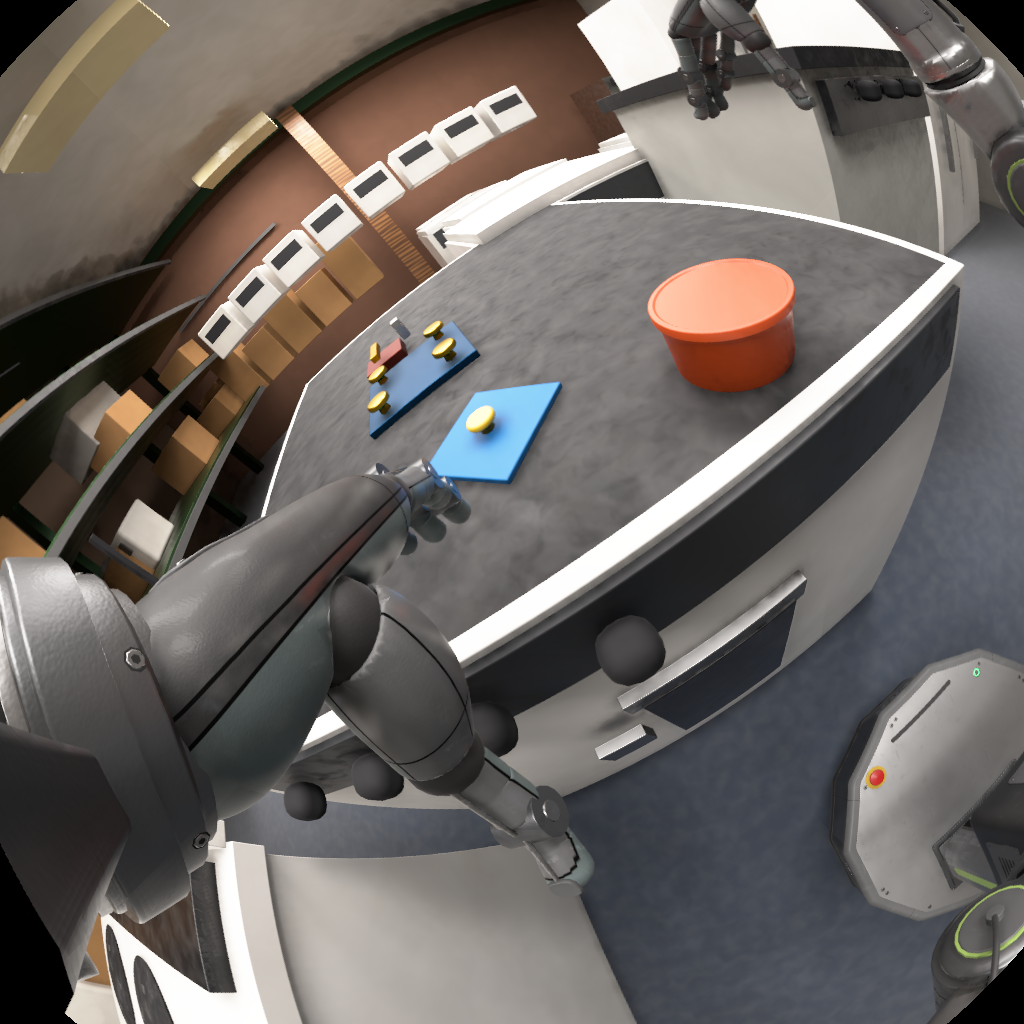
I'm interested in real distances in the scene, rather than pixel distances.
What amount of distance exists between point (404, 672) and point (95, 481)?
2808mm

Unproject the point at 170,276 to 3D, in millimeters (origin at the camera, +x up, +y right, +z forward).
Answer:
(3178, -4608, 3408)

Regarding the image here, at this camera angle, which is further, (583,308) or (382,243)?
(382,243)

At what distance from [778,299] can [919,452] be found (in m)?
0.456

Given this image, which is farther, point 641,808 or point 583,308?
point 641,808

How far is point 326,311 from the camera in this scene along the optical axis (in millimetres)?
3700

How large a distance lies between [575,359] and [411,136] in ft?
18.433

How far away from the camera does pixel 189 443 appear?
2872mm

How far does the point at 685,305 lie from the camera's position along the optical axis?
0.290 meters

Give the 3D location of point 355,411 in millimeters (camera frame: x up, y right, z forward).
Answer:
(209, -326, 784)

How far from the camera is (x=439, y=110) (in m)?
3.277

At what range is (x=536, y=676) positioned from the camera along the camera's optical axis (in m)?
0.331

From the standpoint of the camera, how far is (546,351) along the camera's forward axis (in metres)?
0.496

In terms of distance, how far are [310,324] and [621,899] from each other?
4993 millimetres

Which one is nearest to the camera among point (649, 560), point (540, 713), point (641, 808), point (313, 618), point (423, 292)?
point (313, 618)

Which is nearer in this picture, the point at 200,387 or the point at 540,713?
the point at 540,713

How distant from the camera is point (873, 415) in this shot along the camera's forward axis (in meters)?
0.263

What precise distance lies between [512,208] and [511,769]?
1.584 meters

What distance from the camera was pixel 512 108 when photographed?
7.678ft

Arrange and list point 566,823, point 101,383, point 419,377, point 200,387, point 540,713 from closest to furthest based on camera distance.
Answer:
point 566,823
point 540,713
point 419,377
point 101,383
point 200,387

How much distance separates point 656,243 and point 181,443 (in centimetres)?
392.7

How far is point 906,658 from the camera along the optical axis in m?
0.660

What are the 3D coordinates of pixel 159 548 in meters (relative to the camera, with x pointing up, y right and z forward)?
(-0.258, -2.493, 2.094)
